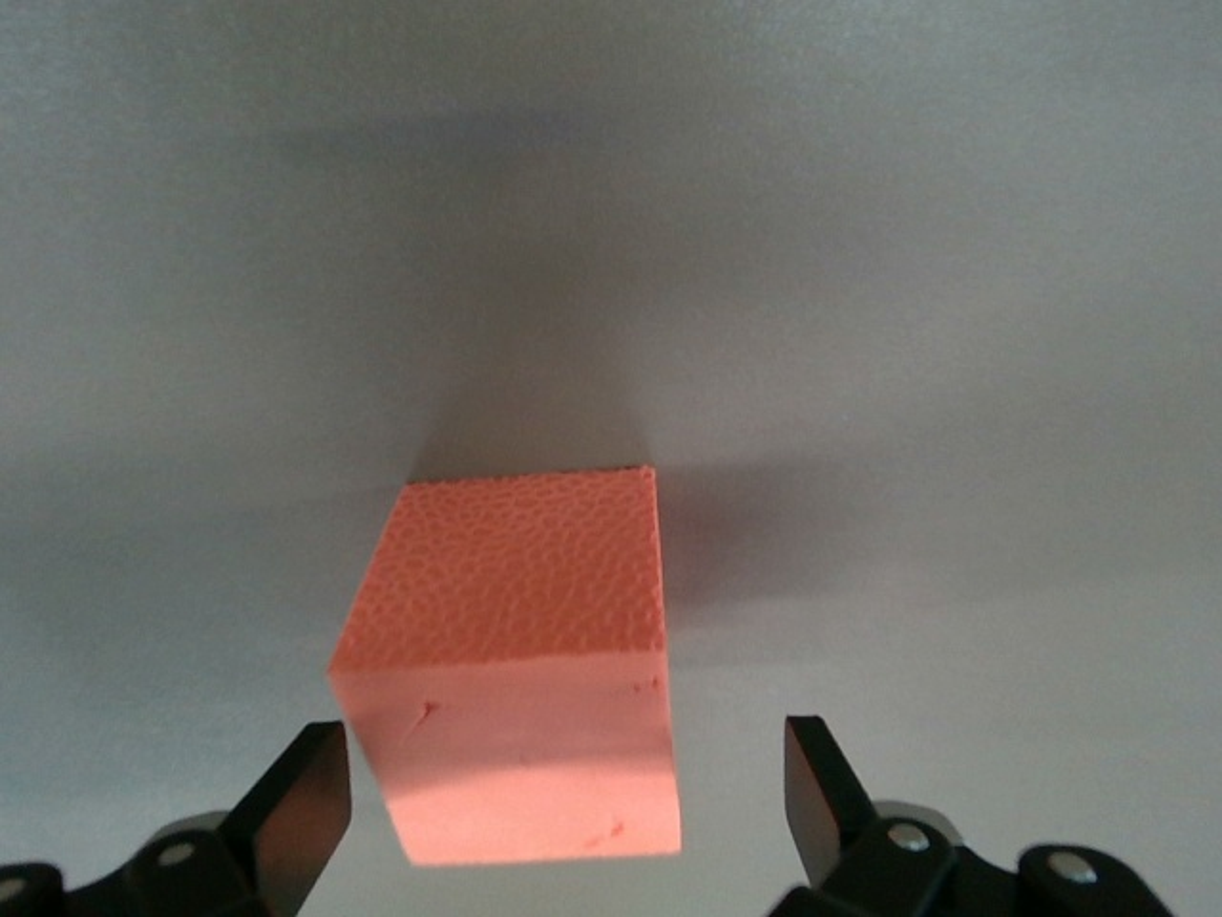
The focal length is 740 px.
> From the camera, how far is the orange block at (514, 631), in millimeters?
About 133 mm.
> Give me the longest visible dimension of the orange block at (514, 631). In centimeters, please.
It measures roughly 8.4 cm.
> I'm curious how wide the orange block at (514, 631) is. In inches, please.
Approximately 2.3 in.
